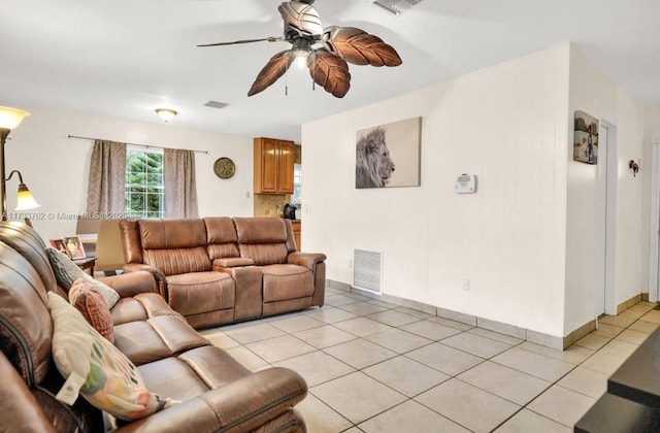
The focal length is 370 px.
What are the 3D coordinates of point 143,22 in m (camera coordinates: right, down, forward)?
(-1.32, -1.38, 2.64)

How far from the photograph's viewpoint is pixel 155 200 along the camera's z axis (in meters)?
6.13

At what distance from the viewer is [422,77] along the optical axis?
12.0 ft

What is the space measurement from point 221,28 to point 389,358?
2733 millimetres

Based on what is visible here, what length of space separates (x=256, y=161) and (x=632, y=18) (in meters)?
5.67

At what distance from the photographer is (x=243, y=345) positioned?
3018 mm

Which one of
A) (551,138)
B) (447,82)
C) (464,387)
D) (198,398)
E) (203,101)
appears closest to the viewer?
(198,398)

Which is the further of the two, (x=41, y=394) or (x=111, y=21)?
(x=111, y=21)

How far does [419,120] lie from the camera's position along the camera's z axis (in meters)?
3.99

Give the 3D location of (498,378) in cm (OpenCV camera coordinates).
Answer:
(111, 107, 246)

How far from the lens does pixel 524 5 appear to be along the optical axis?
7.72ft

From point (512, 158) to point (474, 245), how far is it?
86cm

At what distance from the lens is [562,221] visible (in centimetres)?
294

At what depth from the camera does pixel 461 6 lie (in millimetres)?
2363

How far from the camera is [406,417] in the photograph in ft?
6.59

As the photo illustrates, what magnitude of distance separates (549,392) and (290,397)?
1.89 metres

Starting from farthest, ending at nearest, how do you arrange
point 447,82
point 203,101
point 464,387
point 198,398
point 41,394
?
point 203,101
point 447,82
point 464,387
point 198,398
point 41,394

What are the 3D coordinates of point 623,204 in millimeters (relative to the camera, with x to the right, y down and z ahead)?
(3148, -127, 3998)

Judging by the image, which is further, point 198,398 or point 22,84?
point 22,84

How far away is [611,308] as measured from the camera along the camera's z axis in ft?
12.8

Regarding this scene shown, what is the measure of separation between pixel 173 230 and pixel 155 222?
19cm

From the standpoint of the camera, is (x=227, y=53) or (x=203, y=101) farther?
(x=203, y=101)

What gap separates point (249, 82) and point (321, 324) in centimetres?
258
